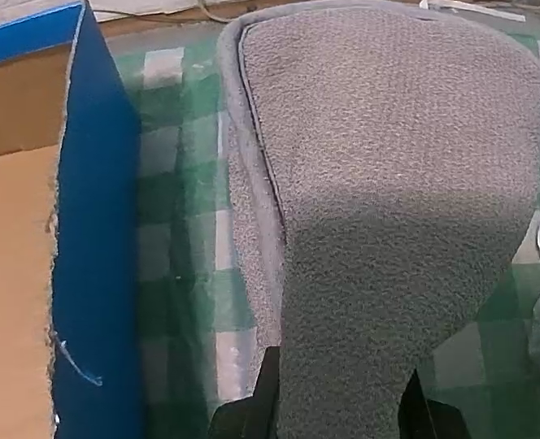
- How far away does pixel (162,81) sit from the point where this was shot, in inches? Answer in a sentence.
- The distance between the lens and pixel (162,81) is 13.4 in.
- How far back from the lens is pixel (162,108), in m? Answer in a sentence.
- Looking through the camera, pixel (162,108) is about 0.333 m away.
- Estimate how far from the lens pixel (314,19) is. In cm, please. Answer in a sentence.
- From where the picture was taken, pixel (314,19) is about 14.9 cm away.
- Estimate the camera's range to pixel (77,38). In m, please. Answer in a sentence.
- The z-distance from the camera to pixel (77,38) is 0.218 m.
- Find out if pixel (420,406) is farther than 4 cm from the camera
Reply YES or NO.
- YES
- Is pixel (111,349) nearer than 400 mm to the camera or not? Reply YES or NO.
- YES
